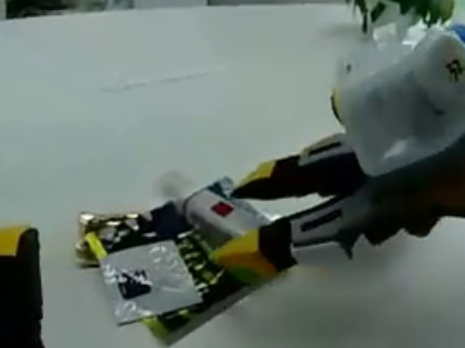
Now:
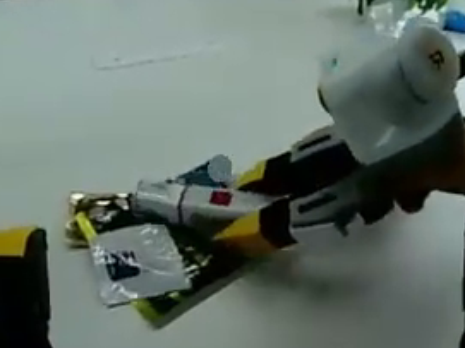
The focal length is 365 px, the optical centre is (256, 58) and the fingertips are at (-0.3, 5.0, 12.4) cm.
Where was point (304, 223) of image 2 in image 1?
[308, 241]
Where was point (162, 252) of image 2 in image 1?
[171, 270]
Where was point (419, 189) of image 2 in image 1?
[428, 208]
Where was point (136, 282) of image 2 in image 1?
[147, 299]
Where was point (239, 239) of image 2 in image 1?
[239, 258]
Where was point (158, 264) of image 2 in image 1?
[169, 282]
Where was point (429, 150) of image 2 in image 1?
[441, 163]
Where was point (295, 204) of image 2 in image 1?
[298, 223]
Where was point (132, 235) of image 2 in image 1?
[142, 254]
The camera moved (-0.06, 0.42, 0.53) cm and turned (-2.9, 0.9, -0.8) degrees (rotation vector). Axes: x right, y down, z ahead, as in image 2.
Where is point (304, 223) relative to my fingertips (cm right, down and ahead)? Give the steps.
Match in image 1: (308, 241)
Lens distortion: too large to triangulate
Depth ≈ 20.6 cm
Right of the camera ≈ 2.9 cm
Down from the camera ≈ 10.1 cm
Offset = (right, down, depth) − fingertips = (2.9, 10.1, 20.6) − (-0.3, 5.0, 12.4) = (3.2, 5.1, 8.2) cm
If I closed now, would that point be between the fingertips? no
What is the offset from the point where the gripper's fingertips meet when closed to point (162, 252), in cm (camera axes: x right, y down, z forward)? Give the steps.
Match in image 1: (171, 270)
Lens distortion: too large to triangulate
Depth ≈ 23.7 cm
Right of the camera ≈ -7.0 cm
Down from the camera ≈ 14.4 cm
Offset = (right, down, depth) − fingertips = (-7.0, 14.4, 23.7) − (-0.3, 5.0, 12.4) = (-6.7, 9.4, 11.3) cm
If I closed now, would that point be between the fingertips? no
